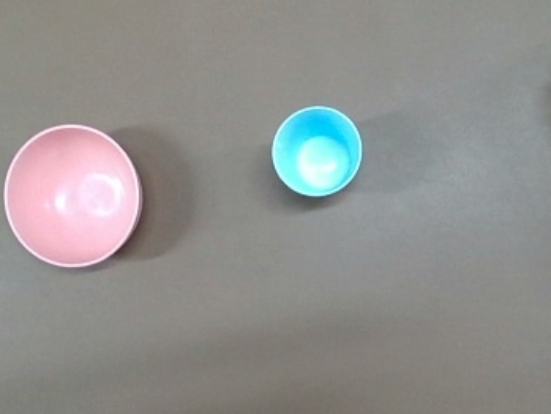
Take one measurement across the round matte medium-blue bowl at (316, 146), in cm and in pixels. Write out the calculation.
Physical span ≈ 8.4 cm
Edges: (316, 106), (316, 196)
Apparent span = 196 − 106 = 90 px
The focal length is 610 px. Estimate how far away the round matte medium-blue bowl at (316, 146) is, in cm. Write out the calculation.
Distance = focal length × physical span ÷ apparent span = 610 × 8.4 ÷ 90 = 56.9 cm
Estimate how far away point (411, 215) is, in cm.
59.5
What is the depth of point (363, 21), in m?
0.594
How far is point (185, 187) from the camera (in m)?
0.620
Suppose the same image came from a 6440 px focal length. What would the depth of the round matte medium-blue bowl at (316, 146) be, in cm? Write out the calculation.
Distance = focal length × physical span ÷ apparent span = 6440 × 8.4 ÷ 90 = 601.1 cm
